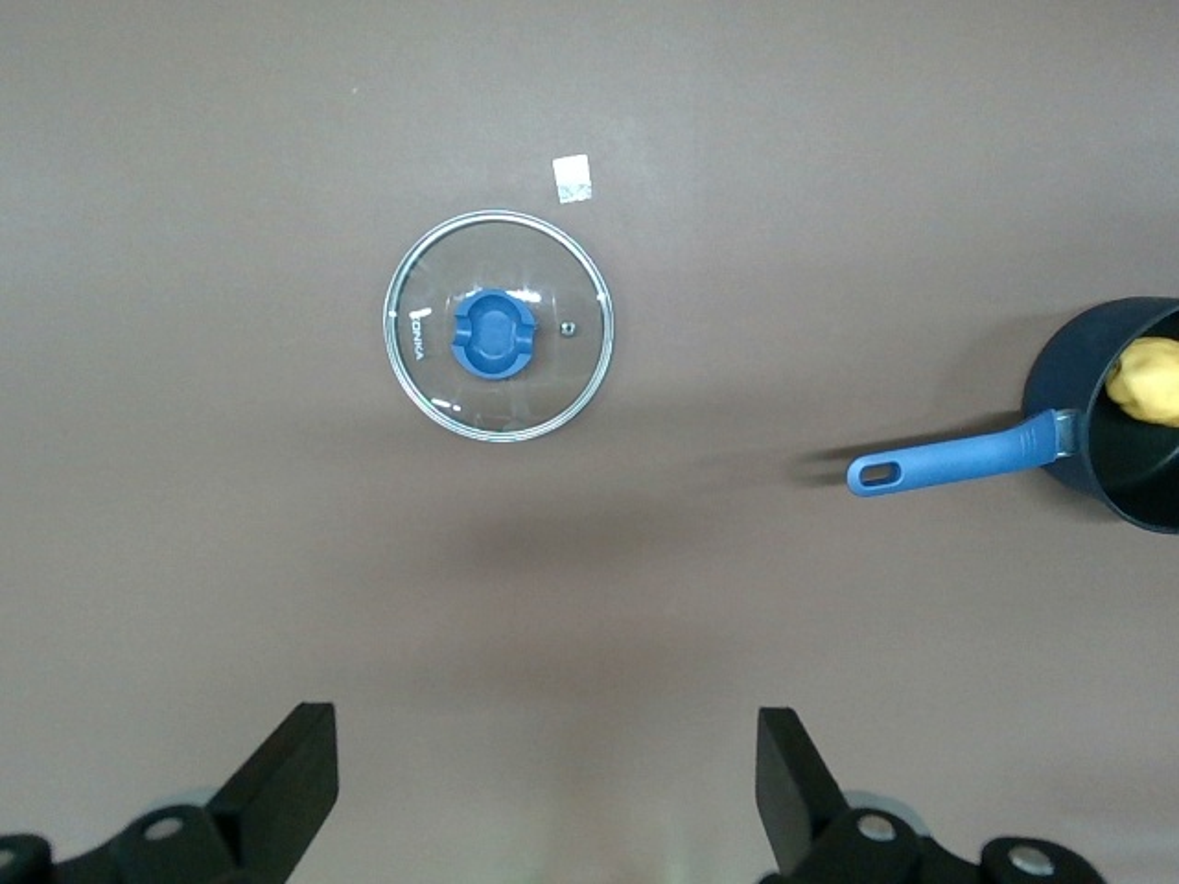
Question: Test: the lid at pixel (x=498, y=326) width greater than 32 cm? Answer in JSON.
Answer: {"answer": false}

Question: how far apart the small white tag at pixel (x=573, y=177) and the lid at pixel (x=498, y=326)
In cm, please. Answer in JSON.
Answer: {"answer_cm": 12.2}

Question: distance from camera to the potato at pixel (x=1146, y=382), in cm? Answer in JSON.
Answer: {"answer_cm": 51.3}

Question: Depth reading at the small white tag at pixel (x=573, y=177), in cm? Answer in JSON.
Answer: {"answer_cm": 51.1}

